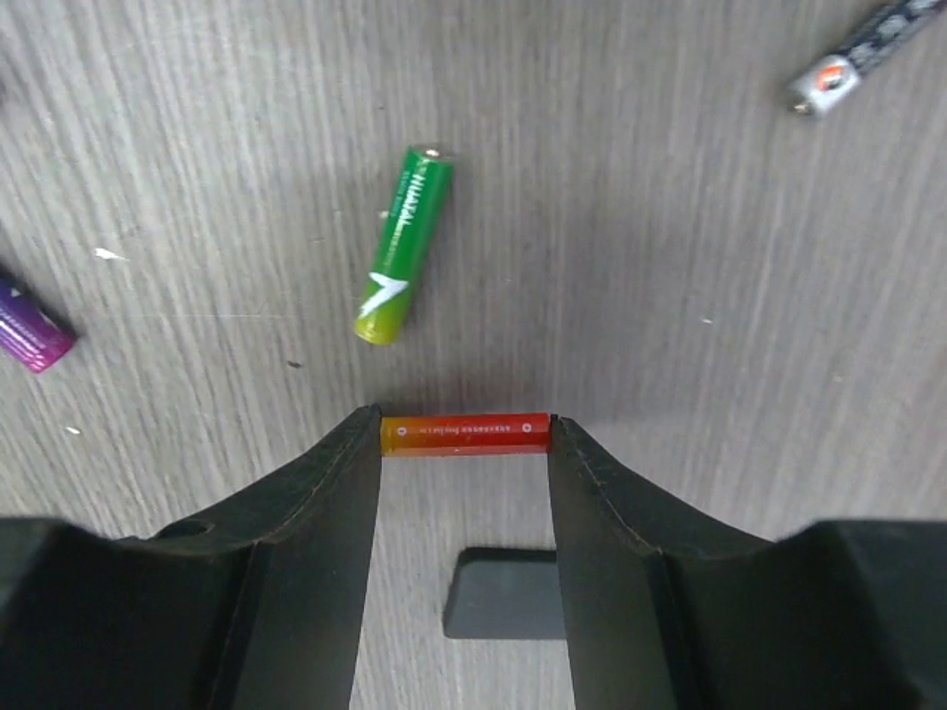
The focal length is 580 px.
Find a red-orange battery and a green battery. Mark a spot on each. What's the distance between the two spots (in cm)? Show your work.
Red-orange battery: pixel (466, 432), depth: about 14.3 cm
Green battery: pixel (403, 243), depth: about 11.9 cm
Gap in the image plane: about 4.4 cm
Depth gap = 14.3 - 11.9 = 2.4 cm
Total distance = sqrt(gap in the image plane^2 + depth gap^2) = sqrt(4.4^2 + 2.4^2) = 5.0 cm
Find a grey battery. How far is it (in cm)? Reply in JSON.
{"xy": [855, 53], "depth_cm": 11.3}
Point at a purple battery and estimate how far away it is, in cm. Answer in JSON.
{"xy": [27, 326], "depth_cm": 12.0}
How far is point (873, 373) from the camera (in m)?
0.165
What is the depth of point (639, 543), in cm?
6.8
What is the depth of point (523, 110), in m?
0.119
